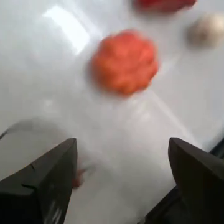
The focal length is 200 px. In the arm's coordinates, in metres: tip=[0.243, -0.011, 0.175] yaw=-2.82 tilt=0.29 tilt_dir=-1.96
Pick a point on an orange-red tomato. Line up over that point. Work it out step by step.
Orange-red tomato: pixel (125, 62)
Going straight down, the gripper lands at: (86, 108)
Gap right in the image ≈ 0.042 m
Gap up in the image ≈ 0.060 m
Image right, in the arm's axes = (cos(yaw), sin(yaw)) = (cos(-2.82), sin(-2.82)) = (-0.949, -0.316)
Image up, in the arm's axes = (-sin(yaw), cos(yaw)) = (0.316, -0.949)
Move = gap right × image right + gap up × image up = 0.042 × (-0.949, -0.316) + 0.060 × (0.316, -0.949) = (-0.021, -0.070) m
Target = tip + move = (0.243, -0.011) + (-0.021, -0.070) = (0.222, -0.081) m
Length of the move = √((-0.021)² + (-0.070)²) = 0.073 m
Already lined up (within 0.02 m)? 0.073 ≥ 0.02, so no
